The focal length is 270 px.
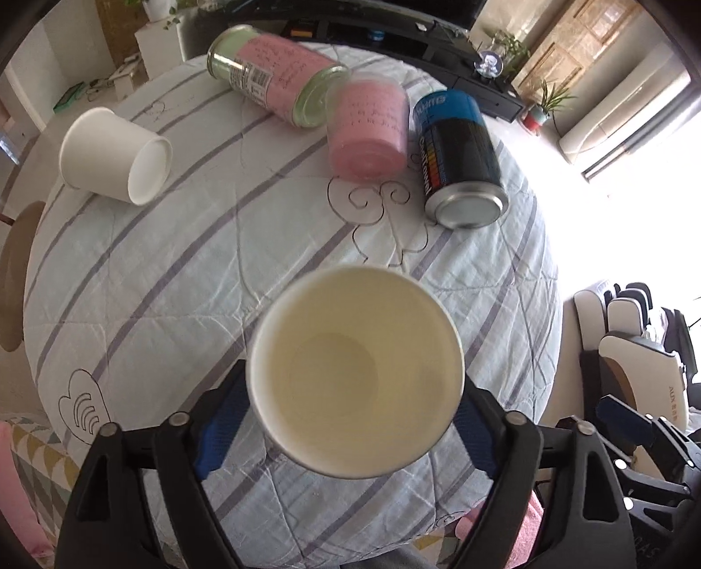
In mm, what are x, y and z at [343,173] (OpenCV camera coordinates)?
(-5, -81, 188)

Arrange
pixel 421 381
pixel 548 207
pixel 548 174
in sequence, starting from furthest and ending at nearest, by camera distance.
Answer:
pixel 548 174
pixel 548 207
pixel 421 381

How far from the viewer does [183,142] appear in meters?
0.18

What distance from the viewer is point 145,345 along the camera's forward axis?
13.8 cm

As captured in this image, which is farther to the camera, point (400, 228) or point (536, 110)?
point (536, 110)

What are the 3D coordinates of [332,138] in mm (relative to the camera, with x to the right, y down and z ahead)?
(-12, -99, 167)

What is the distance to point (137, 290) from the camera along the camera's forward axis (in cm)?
14.5

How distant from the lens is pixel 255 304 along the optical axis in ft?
0.53

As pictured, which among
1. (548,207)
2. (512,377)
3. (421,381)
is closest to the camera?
(421,381)

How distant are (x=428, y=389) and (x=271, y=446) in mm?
110

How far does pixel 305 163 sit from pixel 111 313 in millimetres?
185

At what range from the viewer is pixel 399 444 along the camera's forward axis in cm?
8.0

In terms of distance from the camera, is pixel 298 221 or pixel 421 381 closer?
pixel 421 381

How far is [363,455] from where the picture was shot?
0.253 ft

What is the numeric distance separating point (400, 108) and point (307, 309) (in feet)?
0.54

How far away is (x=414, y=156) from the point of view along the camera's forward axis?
8.67 inches

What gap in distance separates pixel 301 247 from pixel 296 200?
1.46 inches

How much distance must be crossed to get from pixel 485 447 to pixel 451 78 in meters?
1.79

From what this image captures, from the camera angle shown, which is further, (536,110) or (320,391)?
(536,110)

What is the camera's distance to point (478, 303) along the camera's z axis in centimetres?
19.2

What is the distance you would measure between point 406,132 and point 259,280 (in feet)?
0.48

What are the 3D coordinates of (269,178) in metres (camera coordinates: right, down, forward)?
(-0.060, -0.080, 0.187)

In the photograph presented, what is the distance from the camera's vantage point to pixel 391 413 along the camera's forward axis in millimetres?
91
